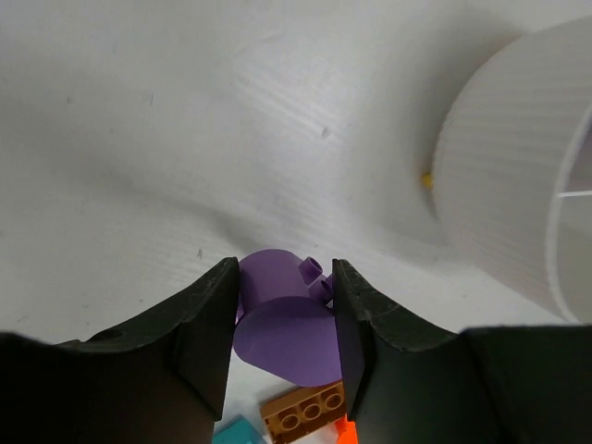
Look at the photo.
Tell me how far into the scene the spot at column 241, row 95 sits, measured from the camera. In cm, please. about 17.5 centimeters
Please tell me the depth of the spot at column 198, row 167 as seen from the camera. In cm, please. about 17.9 centimeters
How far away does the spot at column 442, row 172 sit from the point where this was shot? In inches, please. about 7.4 inches
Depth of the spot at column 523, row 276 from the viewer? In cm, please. about 16.5 centimeters
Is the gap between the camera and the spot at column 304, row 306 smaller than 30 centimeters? yes
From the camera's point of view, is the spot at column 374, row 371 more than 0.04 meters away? yes
